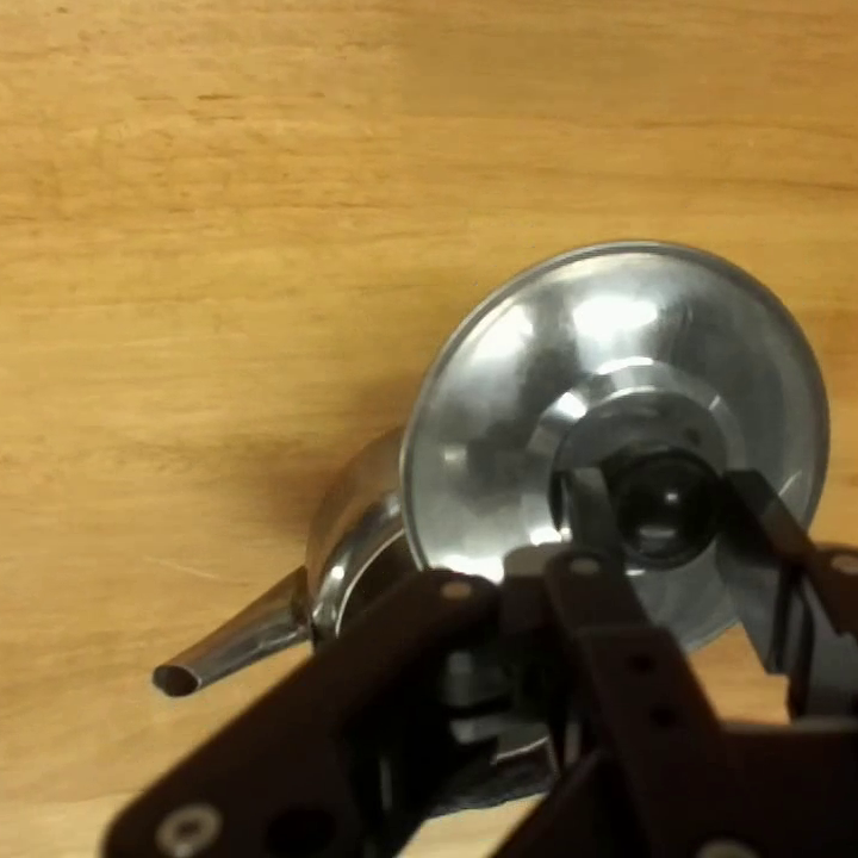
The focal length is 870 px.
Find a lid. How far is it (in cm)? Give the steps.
Position in the image: (635, 349)
Endpoints: (405, 438), (816, 364)
Span in pixels = √((816 − 405)² + (438 − 364)²) = 418 px
Actual span ≈ 8.9 cm
Distance = focal length × actual span ÷ span in pixels = 870 × 8.9 ÷ 418 = 18.5 cm
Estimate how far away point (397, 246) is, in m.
0.303
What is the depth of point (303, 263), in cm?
29.8
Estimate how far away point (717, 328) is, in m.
0.180
